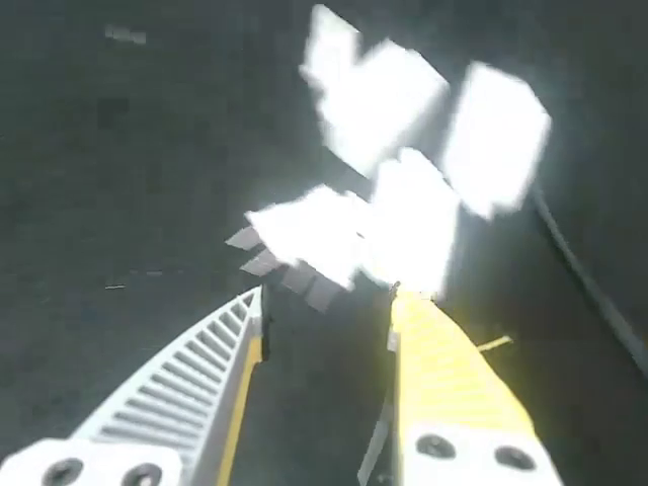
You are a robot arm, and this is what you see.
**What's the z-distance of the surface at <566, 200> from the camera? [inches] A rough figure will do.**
9

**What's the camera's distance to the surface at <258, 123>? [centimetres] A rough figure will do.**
23

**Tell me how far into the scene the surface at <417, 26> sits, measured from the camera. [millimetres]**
245

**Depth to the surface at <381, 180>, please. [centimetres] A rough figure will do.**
23

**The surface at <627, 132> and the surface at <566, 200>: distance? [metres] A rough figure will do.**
0.05

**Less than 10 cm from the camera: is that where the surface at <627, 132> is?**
Nope.

